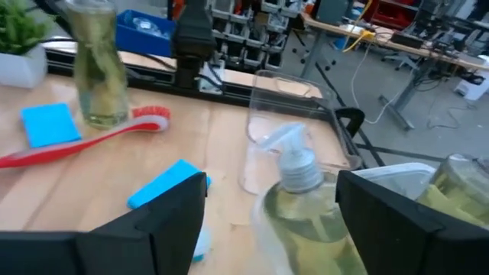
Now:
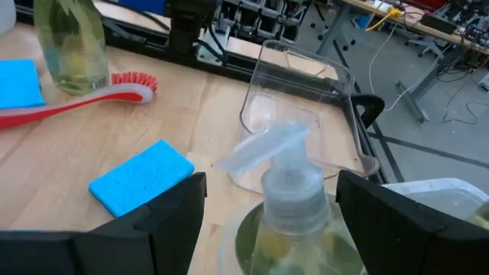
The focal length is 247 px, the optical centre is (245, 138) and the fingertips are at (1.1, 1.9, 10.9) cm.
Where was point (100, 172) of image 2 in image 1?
[134, 189]
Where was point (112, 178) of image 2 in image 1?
[145, 193]
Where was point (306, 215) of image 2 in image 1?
[307, 179]
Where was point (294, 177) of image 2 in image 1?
[297, 155]
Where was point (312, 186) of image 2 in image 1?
[308, 158]
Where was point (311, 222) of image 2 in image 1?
[310, 184]
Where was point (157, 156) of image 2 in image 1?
[180, 173]
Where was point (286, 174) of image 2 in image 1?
[291, 153]
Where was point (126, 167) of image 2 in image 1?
[155, 183]
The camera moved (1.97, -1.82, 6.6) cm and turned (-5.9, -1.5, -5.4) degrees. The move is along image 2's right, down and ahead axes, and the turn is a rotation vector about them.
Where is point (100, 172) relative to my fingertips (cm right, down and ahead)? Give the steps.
Match in image 1: (134, 189)
Lens distortion: small
With the camera's turn undone = (134, 189) rotated by (5.9, 1.5, 5.4) degrees = (140, 153)
Disparity in x = 140 − 100 = 40 px
Pixels from centre = 140 − 245 = -105 px
Depth = (focal length × move right − pixels from centre × move ahead) ÷ disparity = (247 × 1.97 − (-105) × 6.6) ÷ 40 = (486.59 − (-693)) ÷ 40 = 1179.59 ÷ 40 = 29.5 cm
Right of the camera ≈ -17.6 cm
Down from the camera ≈ 4.1 cm
Offset = (right, down, depth) − fingertips = (-17.6, 4.1, 29.5) − (1.1, 1.9, 10.9) = (-18.7, 2.2, 18.6) cm
Is that point where the fingertips would close? no
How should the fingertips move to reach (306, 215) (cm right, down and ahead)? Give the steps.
Match in image 1: (307, 179)
Lens distortion: small
With the camera's turn undone = (307, 179) rotated by (5.9, 1.5, 5.4) degrees = (310, 159)
Disparity in y = 159 − 215 = -56 px
Pixels from centre = 159 − 138 = 21 px
Depth = (focal length × move down − pixels from centre × move ahead) ÷ disparity = (247 × (-1.82) − 21 × 6.6) ÷ (-56) = (-449.54 − 138.6) ÷ (-56) = -588.14 ÷ (-56) = 10.5 cm
Right of the camera = (x − centre x) × depth ÷ focal length = (306 − 245) × 10.5 ÷ 247 = 2.6 cm
Down from the camera = (y − centre y) × depth ÷ focal length = (215 − 138) × 10.5 ÷ 247 = 3.3 cm
Offset = (right, down, depth) − fingertips = (2.6, 3.3, 10.5) − (1.1, 1.9, 10.9) = (1.5, 1.4, -0.4) cm
Is that point where the fingertips would close? maybe
